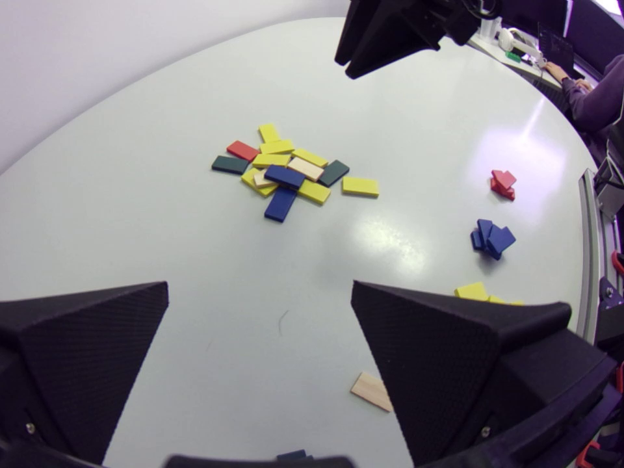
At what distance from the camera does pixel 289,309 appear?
Approximately 0.250 m.

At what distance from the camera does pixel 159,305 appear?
Approximately 0.093 m.

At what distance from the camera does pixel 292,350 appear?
Approximately 0.230 m.

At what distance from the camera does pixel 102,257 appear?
Approximately 0.257 m.

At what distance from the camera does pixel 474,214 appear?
Approximately 0.328 m.

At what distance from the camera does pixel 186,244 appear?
Approximately 0.277 m.

